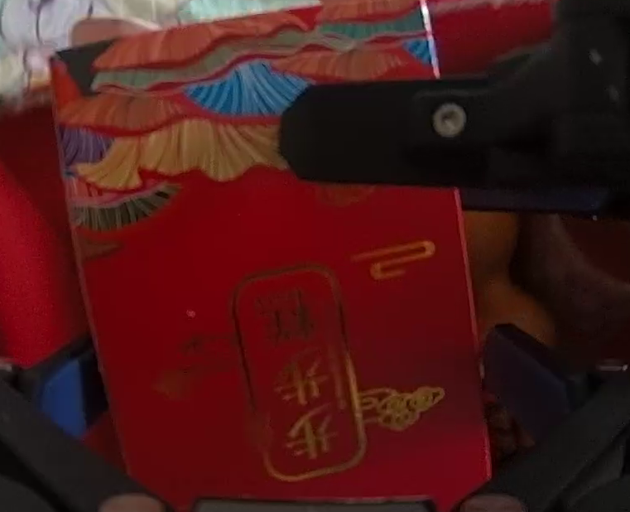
the spot at pixel x=115, y=96 z-depth: 12 cm.
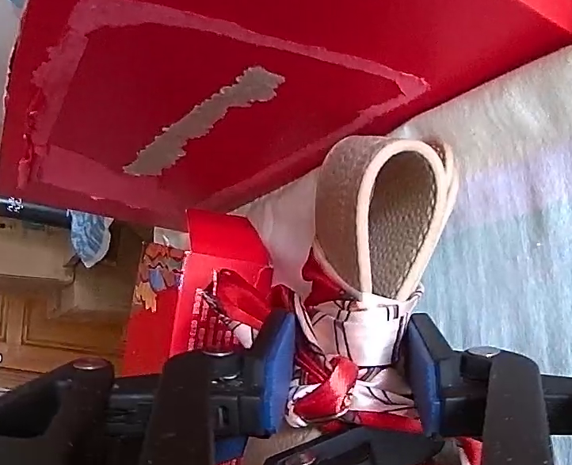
the spot at pixel x=110, y=40 z-depth: 15 cm.
